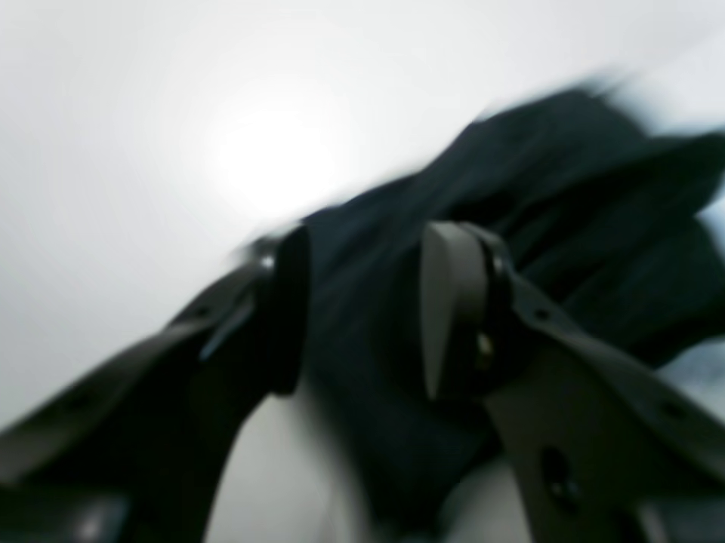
(1) I want to know how far the surface at (20, 213) is from the camera. Report lengths in metres. A rough figure will do. Leave out the unit.
Solution: 0.23
(2) Measure the straight-line distance from the surface at (370, 367) to the surface at (331, 87). Report lengths in metres. A rough figure will do. Leave out the unit.
Solution: 0.19
(3) The surface at (555, 23) — depth? Report lengths in metres. A rough figure will do. Leave out the unit.
Solution: 0.32
(4) The surface at (663, 93) vs the surface at (334, 314): is the first one nearer the camera?
Solution: No
(5) What's the depth to the surface at (331, 87)? Report lengths in metres. A rough figure will do. Leave out the unit.
Solution: 0.28
(6) The surface at (257, 205) — depth? Report lengths in metres. A rough figure will do. Leave out the unit.
Solution: 0.24
(7) Let me know the depth of the surface at (370, 367). Report lengths in metres. A rough figure will do. Leave out the unit.
Solution: 0.21
